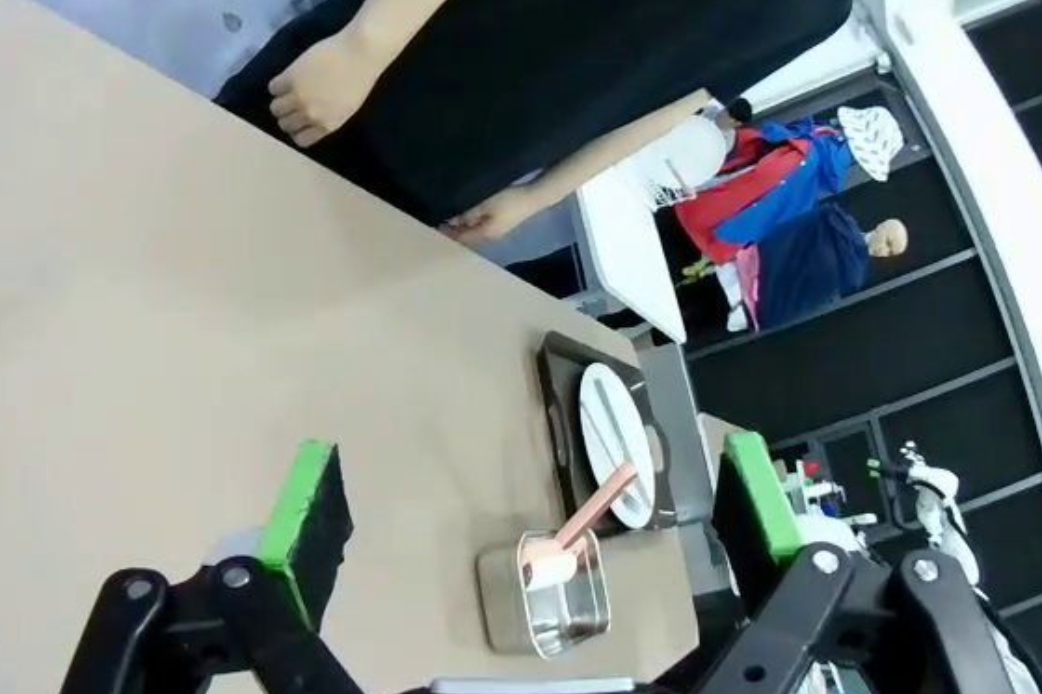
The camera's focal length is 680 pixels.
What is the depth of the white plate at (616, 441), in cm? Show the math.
Actual size ≈ 25.7 cm
Edge pixels: (596, 363), (637, 527)
Size in pixels = sqrt((637 - 596)^2 + (527 - 363)^2) = 169 px
Distance = focal length * actual size / size in pixels = 680 * 25.7 / 169 = 103.4 cm
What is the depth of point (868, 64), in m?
4.46
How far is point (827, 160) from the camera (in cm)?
215.0
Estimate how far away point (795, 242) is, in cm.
287.9
